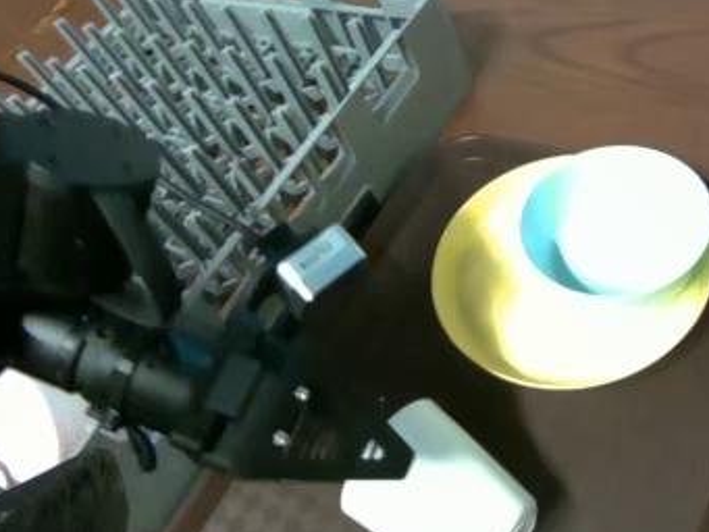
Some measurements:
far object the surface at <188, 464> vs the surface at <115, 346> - the surface at <188, 464>
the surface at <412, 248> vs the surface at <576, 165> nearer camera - the surface at <576, 165>
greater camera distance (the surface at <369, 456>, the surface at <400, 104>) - the surface at <400, 104>
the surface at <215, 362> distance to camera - 0.304 meters
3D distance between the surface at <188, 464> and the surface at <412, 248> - 0.215 meters
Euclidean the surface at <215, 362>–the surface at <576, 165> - 0.272 meters
